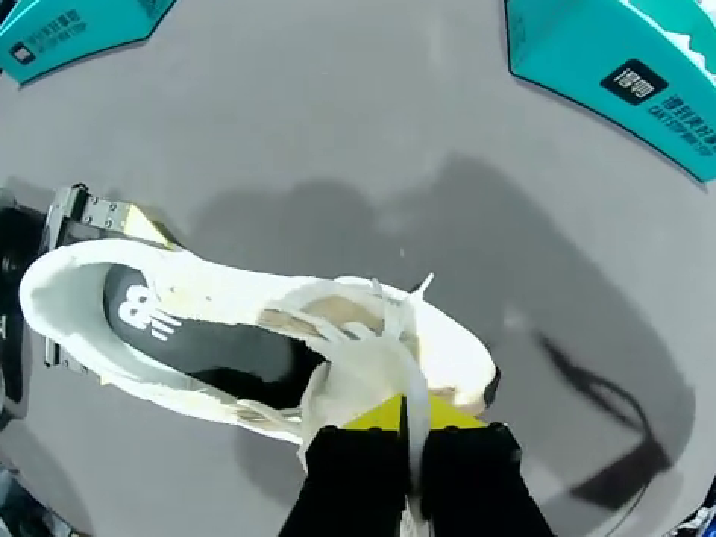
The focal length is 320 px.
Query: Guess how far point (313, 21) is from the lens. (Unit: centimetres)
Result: Roughly 24.2 centimetres from the viewpoint.
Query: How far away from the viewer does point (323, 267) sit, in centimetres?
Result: Estimated at 22.3 centimetres.
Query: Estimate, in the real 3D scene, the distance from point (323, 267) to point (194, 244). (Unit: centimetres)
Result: Straight line: 10.2 centimetres.
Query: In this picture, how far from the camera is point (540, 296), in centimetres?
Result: Roughly 22.6 centimetres from the viewpoint.
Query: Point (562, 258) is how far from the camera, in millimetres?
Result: About 229 millimetres from the camera.
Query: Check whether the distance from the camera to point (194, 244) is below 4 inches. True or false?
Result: false
